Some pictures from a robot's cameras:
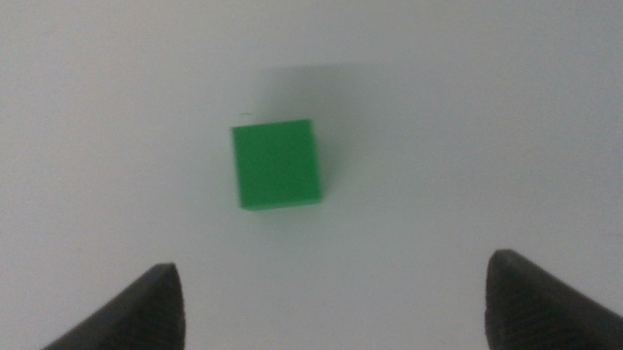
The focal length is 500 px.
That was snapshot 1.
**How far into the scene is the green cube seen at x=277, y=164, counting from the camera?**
Around 29.1 centimeters.

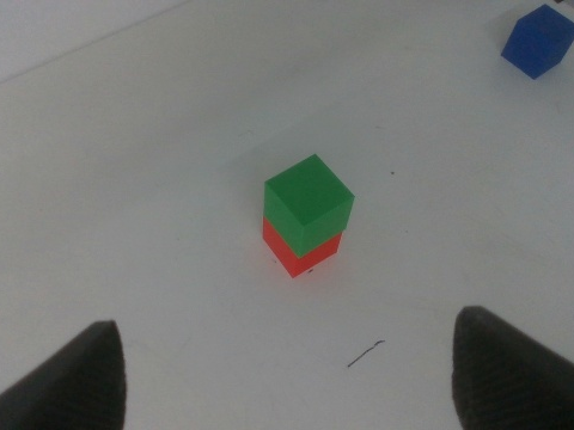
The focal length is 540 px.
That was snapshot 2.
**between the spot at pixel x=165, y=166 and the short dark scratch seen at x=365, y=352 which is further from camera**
The spot at pixel x=165, y=166, by depth.

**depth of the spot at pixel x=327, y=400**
The camera is 42.3 centimeters from the spot at pixel x=327, y=400.

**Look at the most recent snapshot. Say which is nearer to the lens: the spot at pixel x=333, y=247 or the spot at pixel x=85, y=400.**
It's the spot at pixel x=85, y=400.

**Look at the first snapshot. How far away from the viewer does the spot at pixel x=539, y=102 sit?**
I'd estimate 33.9 centimeters.

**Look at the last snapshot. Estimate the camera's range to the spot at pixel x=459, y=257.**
I'd say 49.3 centimeters.

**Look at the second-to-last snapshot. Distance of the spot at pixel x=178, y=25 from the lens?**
36.0 centimeters from the camera.

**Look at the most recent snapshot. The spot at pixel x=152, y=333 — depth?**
Maybe 45.0 centimeters.

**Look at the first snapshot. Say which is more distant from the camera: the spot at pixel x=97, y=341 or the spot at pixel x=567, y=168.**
Looks like the spot at pixel x=567, y=168.

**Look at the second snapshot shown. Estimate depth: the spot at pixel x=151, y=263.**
Maybe 48.5 centimeters.

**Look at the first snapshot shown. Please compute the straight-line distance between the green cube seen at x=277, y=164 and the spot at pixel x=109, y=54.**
I'd say 16.2 centimeters.

